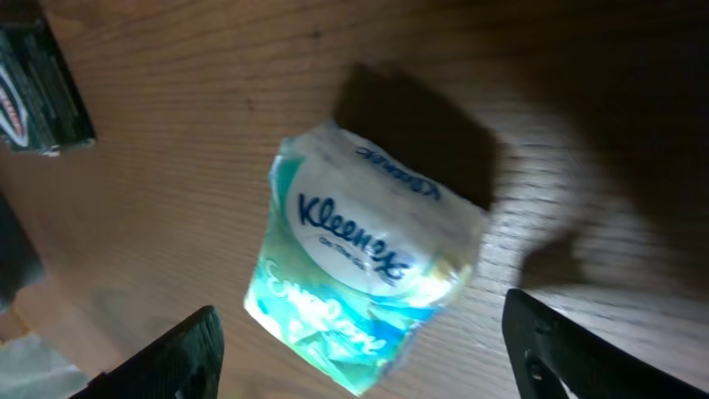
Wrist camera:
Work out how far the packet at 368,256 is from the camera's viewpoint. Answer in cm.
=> Approx. 8.3 cm
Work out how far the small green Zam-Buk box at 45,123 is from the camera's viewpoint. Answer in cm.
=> Approx. 18.0 cm
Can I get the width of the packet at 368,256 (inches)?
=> Approx. 2.0 in
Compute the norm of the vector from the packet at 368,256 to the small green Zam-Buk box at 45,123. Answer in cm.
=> Approx. 19.3 cm
